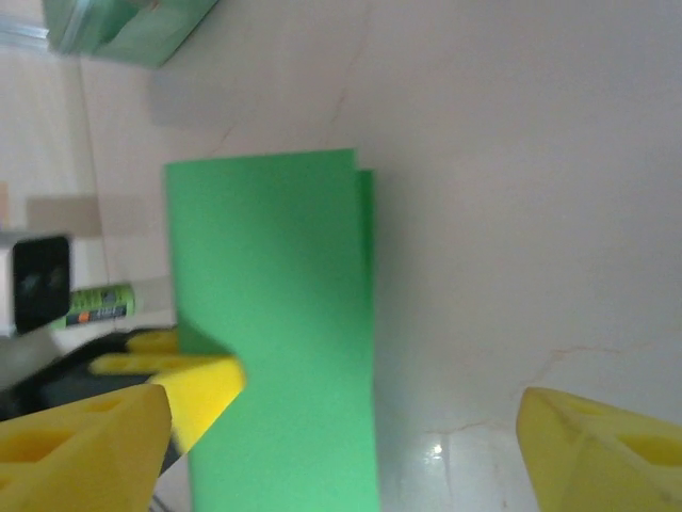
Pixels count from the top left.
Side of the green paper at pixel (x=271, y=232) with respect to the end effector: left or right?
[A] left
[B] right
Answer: [A]
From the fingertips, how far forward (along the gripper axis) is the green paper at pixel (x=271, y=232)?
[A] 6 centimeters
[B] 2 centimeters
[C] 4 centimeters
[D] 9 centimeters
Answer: [D]
